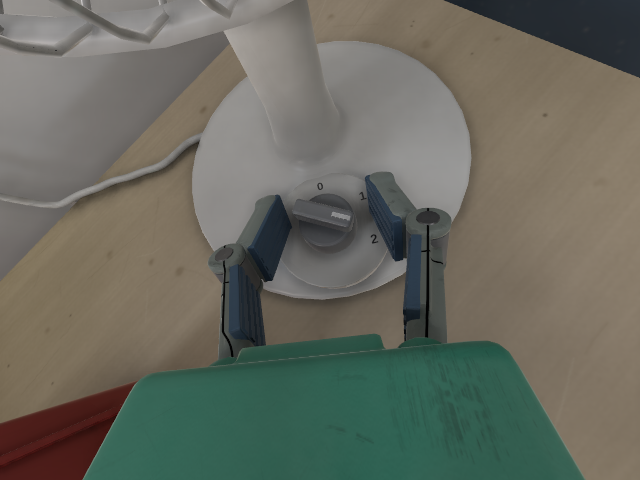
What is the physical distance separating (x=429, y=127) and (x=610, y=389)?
0.581ft

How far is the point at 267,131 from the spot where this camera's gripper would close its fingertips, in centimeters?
8.2

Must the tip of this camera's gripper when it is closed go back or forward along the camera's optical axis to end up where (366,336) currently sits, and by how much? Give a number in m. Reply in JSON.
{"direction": "back", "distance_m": 0.076}

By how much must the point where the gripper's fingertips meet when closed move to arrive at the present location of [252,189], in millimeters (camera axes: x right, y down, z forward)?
(-49, -21, 41)

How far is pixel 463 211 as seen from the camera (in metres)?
0.17

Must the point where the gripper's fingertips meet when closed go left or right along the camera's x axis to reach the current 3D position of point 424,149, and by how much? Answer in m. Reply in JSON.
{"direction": "right", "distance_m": 0.064}

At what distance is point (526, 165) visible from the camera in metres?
0.17

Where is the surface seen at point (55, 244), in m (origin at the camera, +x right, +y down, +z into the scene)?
(-0.248, 0.004, 0.231)

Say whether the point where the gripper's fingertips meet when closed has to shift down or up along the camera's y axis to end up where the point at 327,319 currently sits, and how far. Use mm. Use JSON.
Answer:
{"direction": "down", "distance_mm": 68}

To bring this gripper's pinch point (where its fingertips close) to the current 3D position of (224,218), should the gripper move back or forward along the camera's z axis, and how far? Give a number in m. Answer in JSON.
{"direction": "forward", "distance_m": 0.051}

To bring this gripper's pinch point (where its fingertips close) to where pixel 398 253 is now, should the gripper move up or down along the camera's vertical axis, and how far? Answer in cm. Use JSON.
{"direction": "down", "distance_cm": 1.9}

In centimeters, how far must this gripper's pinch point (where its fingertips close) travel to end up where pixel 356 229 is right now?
2.1

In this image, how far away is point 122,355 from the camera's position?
19.1 centimetres

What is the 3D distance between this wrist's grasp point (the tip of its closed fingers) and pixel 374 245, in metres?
0.03

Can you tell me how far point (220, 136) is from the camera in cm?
19.3

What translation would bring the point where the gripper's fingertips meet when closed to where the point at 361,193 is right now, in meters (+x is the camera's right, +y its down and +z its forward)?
(0.021, -0.013, 0.018)

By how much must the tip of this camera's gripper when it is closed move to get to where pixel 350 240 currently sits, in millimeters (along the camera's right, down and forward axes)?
(14, 14, 7)

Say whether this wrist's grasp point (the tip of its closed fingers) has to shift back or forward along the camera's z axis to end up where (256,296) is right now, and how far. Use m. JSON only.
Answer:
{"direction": "back", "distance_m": 0.024}

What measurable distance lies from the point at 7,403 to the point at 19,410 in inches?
0.60

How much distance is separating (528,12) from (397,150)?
0.30m
